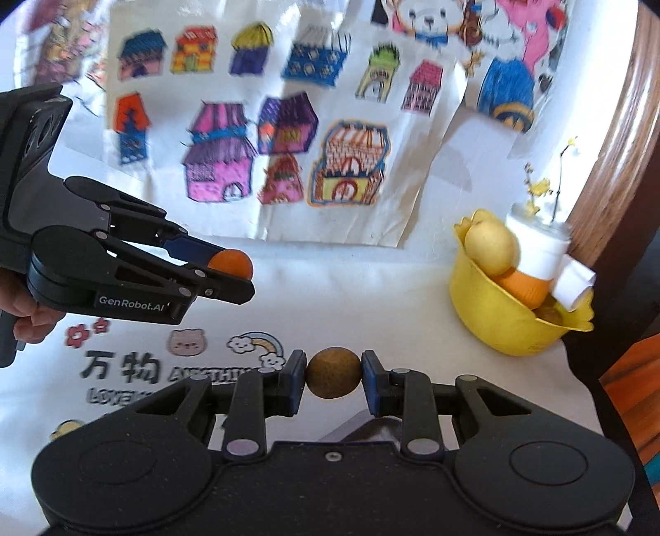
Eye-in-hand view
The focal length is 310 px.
The brownish round fruit at pixel (334, 372) sits 135mm from the camera.
The surface at (581, 302) sits 289mm from the camera.
The surface at (258, 84) sits 235mm from the camera.
The surface at (274, 90) sits 242mm from the camera.
The surface at (286, 263) sits 376mm from the camera.
The surface at (345, 114) sits 275mm from the camera.
Measured from the camera, the farther of the surface at (205, 66) and the surface at (445, 328) is the surface at (445, 328).
The distance from the brownish round fruit at pixel (334, 372) to the surface at (581, 302) is 342mm.
